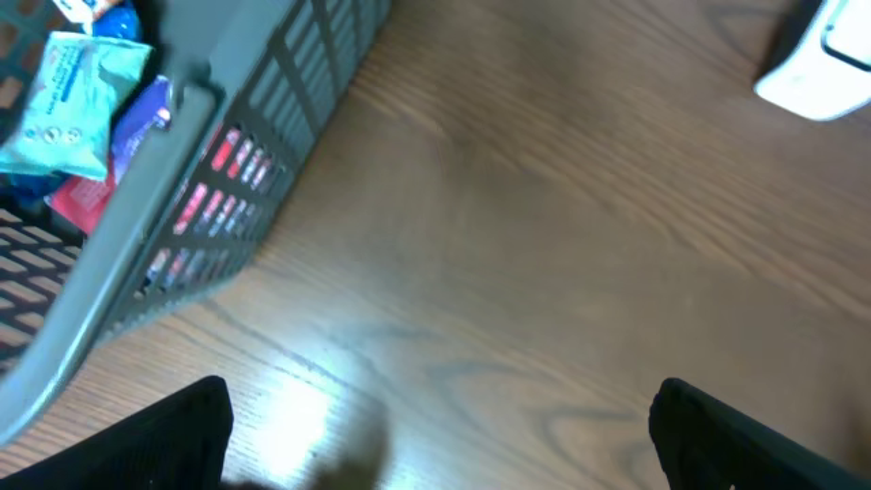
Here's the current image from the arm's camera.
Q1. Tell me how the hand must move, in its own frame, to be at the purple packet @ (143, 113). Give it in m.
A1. left 0.226 meters / up 0.015 meters / forward 0.274 meters

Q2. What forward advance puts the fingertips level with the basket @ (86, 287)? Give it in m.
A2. 0.052 meters

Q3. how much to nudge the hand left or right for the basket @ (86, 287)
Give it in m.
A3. left 0.115 meters

